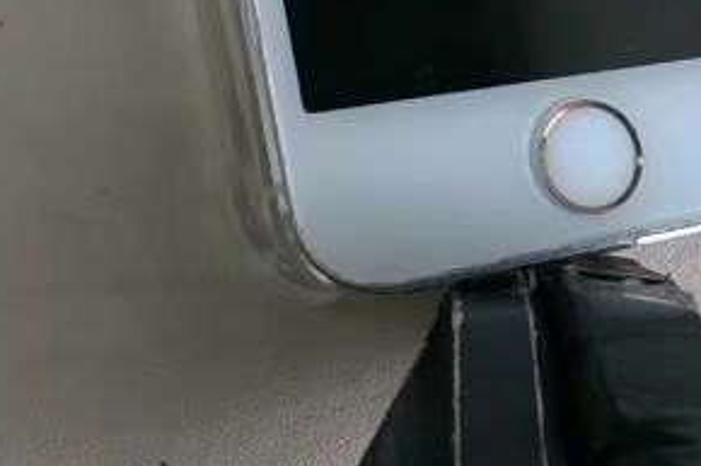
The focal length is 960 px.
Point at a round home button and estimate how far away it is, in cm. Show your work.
Pixel: (588, 143)
Edges: (589, 102), (589, 213)
Size in the image = 213 - 102 = 111 px
True size ~ 1.1 cm
Depth = focal length * true size / size in the image = 960 * 1.1 / 111 = 9.5 cm
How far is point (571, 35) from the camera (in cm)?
9.0
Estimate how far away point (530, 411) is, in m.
0.067
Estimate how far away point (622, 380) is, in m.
0.067
